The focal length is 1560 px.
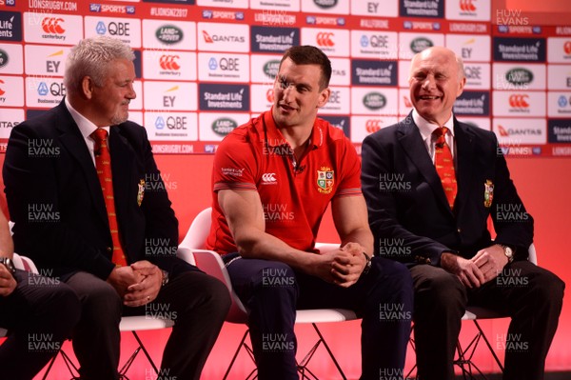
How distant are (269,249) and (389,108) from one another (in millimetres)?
2947

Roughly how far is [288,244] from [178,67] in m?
1.95

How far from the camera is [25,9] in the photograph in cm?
790

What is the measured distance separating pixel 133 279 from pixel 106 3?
8.62 feet

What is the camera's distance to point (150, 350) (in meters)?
8.61

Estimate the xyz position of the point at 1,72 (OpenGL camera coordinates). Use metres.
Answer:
(-1.43, 0.59, -7.85)

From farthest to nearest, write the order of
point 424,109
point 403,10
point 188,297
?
point 403,10, point 424,109, point 188,297

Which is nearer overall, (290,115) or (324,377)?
(290,115)

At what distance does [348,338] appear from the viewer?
936 centimetres

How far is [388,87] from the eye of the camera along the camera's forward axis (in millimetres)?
9133

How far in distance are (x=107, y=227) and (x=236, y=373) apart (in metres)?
2.94

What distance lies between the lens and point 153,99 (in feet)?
27.3

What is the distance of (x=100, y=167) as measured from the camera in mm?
6281

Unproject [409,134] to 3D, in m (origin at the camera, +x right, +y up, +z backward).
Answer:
(0.60, 0.27, -7.52)

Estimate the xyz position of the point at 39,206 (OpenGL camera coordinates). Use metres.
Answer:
(-0.92, -0.06, -5.82)

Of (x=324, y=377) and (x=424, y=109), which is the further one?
(x=324, y=377)

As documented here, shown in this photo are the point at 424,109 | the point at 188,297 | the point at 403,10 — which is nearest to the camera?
the point at 188,297

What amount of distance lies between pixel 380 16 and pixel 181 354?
3.73 metres

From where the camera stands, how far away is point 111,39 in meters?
6.47

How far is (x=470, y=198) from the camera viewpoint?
743 cm

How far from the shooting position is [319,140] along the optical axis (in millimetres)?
7039

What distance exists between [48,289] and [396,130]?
2.64 metres

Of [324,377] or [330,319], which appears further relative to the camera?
[324,377]
